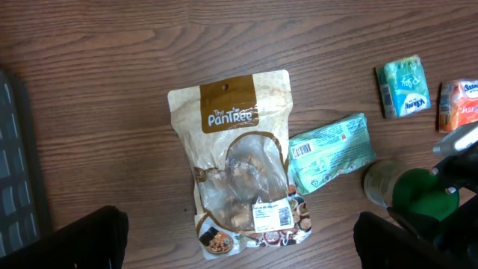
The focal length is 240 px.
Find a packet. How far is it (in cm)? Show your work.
Position in the image: (229, 112)
Endpoints: (226, 79), (256, 246)
Size in pixels = sqrt((256 - 226)^2 + (246 - 79)^2) = 170 px
Physical size: about 21.4 cm
Distance from the camera = focal length * physical size / size in pixels = 240 * 21.4 / 170 = 30.2 cm
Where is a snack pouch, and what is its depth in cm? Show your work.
Position in the image: (400, 75)
Endpoints: (397, 60), (408, 114)
Size in pixels = sqrt((408 - 397)^2 + (114 - 60)^2) = 55 px
Physical size: about 7.4 cm
Distance from the camera = focal length * physical size / size in pixels = 240 * 7.4 / 55 = 32.3 cm
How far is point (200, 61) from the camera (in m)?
0.32
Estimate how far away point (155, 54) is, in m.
0.31
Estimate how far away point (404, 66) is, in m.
0.32
